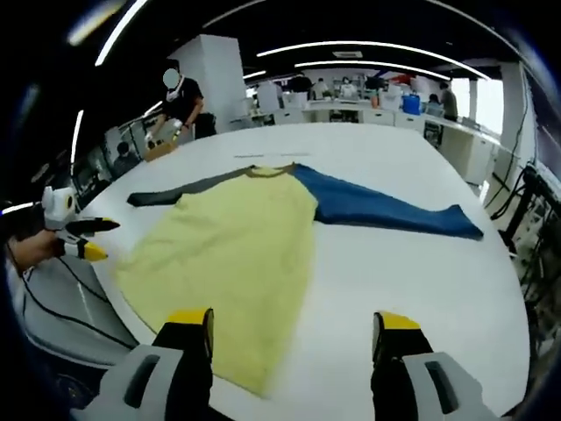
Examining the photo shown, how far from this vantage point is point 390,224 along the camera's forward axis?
9.70 inches

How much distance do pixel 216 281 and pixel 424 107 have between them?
155.40 inches

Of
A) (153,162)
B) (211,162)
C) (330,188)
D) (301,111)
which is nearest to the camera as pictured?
(330,188)

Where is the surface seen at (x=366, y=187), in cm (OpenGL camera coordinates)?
(15.3, 7.6, -34.1)

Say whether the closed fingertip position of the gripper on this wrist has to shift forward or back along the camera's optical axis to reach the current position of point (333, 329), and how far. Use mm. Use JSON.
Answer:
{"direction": "forward", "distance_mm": 24}

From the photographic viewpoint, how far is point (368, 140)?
0.61 metres

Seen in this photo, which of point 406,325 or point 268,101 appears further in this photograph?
point 268,101

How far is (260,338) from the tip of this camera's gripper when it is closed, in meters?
0.07

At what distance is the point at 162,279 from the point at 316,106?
2764 mm

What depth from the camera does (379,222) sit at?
0.25 meters

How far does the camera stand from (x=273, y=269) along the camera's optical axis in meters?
0.21

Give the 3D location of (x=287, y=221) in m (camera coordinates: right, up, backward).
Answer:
(-0.004, 0.006, -0.281)

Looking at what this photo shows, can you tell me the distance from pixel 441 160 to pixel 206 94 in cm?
286.6

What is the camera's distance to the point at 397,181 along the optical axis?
35.0 centimetres

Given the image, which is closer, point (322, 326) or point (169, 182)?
point (322, 326)

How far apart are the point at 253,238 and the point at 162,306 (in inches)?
6.43

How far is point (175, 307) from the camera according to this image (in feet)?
0.60

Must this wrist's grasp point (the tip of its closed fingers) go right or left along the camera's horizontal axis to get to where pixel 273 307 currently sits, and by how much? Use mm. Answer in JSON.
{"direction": "left", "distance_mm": 28}

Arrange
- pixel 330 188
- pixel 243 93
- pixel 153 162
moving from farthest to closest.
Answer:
pixel 243 93, pixel 153 162, pixel 330 188

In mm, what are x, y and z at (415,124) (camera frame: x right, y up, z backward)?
(1524, 1221, -1634)

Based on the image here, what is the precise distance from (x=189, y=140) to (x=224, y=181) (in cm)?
131.9

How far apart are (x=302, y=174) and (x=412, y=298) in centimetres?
32.6

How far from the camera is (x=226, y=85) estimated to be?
7.482 ft

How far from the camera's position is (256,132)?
95.9cm

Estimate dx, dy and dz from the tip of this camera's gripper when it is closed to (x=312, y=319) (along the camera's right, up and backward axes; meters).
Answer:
(0.011, -0.036, -0.035)

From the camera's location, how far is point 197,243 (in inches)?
10.67
